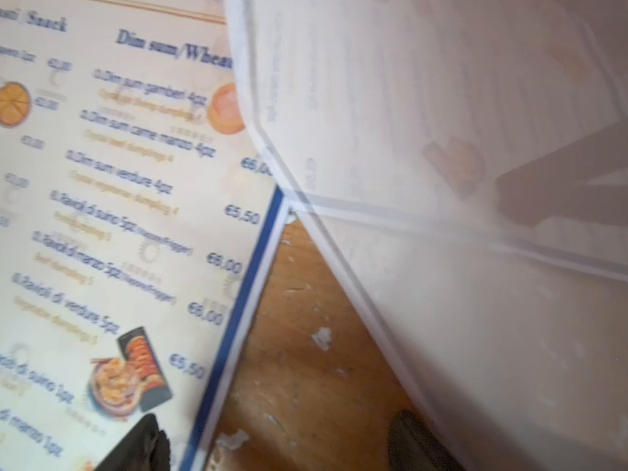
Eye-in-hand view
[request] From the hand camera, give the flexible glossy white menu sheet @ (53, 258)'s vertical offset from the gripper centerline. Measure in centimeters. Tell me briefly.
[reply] 2.5 centimeters up in the tool frame.
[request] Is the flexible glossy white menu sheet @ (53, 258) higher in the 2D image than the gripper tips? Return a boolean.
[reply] True.
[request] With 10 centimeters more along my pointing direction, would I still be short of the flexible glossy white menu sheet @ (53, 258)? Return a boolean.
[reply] False
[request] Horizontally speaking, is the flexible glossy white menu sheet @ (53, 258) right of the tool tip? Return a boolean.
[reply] False
